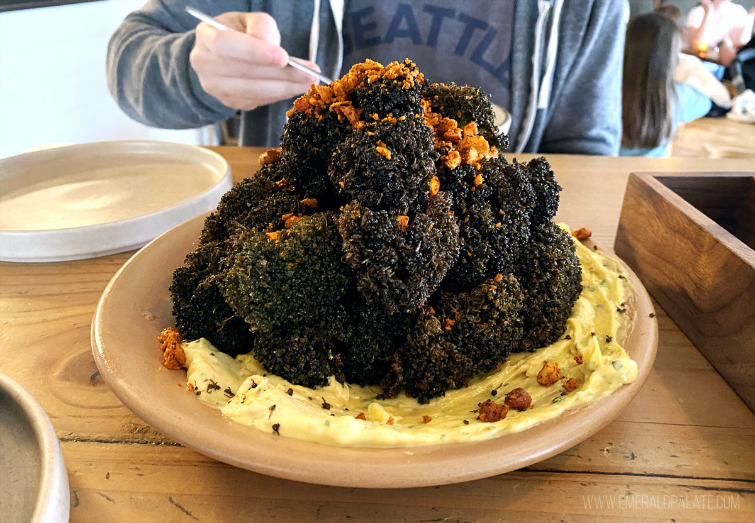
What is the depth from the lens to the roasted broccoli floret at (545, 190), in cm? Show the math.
Opposite edges: (540, 157), (547, 221)
Real span across the line of sight ≈ 3.5 cm
Span in pixels = √((547 - 540)² + (221 - 157)²) = 64 px
Focal length ≈ 550 px
Depth = focal length · real span / span in pixels = 550 · 3.5 / 64 = 30.1 cm
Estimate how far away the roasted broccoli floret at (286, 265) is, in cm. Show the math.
Opposite edges: (223, 295), (342, 251)
Real span across the line of sight ≈ 5.6 cm
Span in pixels = √((342 - 223)² + (295 - 251)²) = 127 px
Depth = focal length · real span / span in pixels = 550 · 5.6 / 127 = 24.3 cm
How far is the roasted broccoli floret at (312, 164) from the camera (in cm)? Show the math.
Opposite edges: (326, 112), (326, 208)
Real span across the line of sight ≈ 4.7 cm
Span in pixels = 208 - 112 = 96 px
Depth = focal length · real span / span in pixels = 550 · 4.7 / 96 = 26.9 cm
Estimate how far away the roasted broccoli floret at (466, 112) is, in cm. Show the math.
Opposite edges: (423, 94), (508, 144)
Real span across the line of sight ≈ 5.0 cm
Span in pixels = √((508 - 423)² + (144 - 94)²) = 99 px
Depth = focal length · real span / span in pixels = 550 · 5.0 / 99 = 27.8 cm
